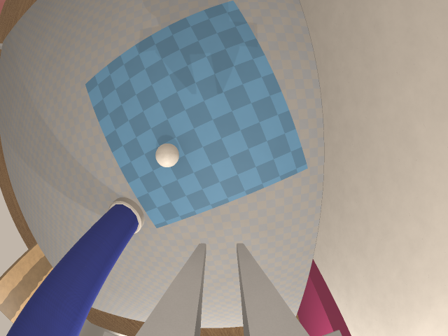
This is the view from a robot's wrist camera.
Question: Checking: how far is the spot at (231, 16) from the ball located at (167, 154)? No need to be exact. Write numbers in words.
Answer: twenty-nine centimetres

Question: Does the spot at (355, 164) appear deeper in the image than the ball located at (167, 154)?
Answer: yep

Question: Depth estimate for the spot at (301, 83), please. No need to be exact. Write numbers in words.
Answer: twenty-nine centimetres

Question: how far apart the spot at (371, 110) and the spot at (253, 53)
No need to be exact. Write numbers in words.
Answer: thirty-six centimetres

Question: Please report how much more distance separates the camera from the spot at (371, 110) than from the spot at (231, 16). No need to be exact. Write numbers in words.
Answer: ten centimetres

